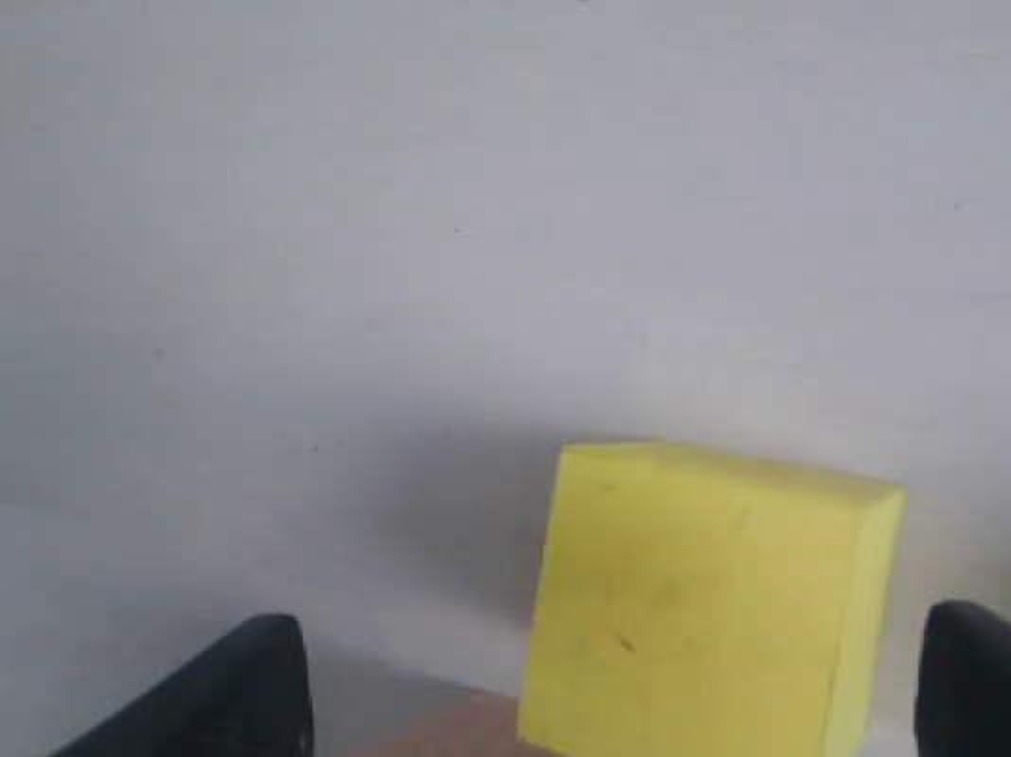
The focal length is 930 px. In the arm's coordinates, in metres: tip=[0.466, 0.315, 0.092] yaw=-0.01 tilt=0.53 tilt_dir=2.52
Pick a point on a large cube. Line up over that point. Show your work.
Large cube: at (712, 591)
Going straight down, the gripper lands at: (733, 589)
Offset right in the image ≈ -0.004 m
Offset up in the image ≈ -0.001 m
Image right, in the arm's axes = (cos(yaw), sin(yaw)) = (cos(-0.01), sin(-0.01)) = (1.000, -0.010)
Image up, in the arm's axes = (-sin(yaw), cos(yaw)) = (0.010, 1.000)
Move = offset right × image right + offset up × image up = -0.004 × (1.000, -0.010) + (-0.001) × (0.010, 1.000) = (-0.004, -0.001) m
Target = tip + move = (0.466, 0.315) + (-0.004, -0.001) = (0.462, 0.314) m
Distance to move = √((-0.004)² + (-0.001)²) = 0.004 m
Lined up to begin with (within 0.02 m)? 0.004 < 0.02, so yes
